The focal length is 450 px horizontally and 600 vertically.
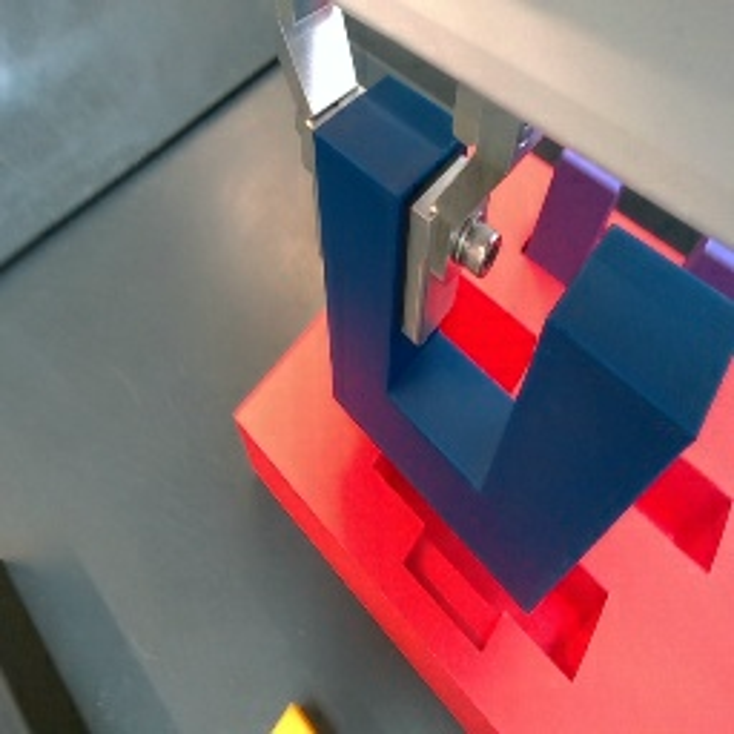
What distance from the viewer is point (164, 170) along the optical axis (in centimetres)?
36.2

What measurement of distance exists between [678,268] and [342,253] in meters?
0.088

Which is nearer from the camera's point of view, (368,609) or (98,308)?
(368,609)

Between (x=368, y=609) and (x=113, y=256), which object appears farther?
(x=113, y=256)

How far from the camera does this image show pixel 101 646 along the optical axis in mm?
224

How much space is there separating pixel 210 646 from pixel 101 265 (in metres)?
0.219

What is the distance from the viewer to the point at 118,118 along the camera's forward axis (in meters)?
0.351

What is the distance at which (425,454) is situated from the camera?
0.545 feet

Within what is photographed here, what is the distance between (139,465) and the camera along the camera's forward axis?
0.262 metres

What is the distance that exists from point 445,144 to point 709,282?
15.9 centimetres

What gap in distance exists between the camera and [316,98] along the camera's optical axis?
0.422 ft

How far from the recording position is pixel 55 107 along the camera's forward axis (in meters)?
0.328

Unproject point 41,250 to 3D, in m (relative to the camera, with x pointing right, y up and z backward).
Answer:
(-0.234, 0.064, -0.326)

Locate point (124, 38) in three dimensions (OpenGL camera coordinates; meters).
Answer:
(-0.185, 0.195, -0.351)

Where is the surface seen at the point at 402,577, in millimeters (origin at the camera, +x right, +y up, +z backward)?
(19, -67, -189)

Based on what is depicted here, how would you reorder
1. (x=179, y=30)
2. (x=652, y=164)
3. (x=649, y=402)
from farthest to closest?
(x=179, y=30) → (x=649, y=402) → (x=652, y=164)

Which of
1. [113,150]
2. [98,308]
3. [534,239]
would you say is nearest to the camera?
[534,239]

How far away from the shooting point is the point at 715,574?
19.1cm

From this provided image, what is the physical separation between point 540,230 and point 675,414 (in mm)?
179

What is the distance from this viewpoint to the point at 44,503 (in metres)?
0.252

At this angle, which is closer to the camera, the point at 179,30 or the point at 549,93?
the point at 549,93

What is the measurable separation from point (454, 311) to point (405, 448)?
12.1 centimetres

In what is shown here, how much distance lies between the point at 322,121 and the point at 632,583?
18.6cm
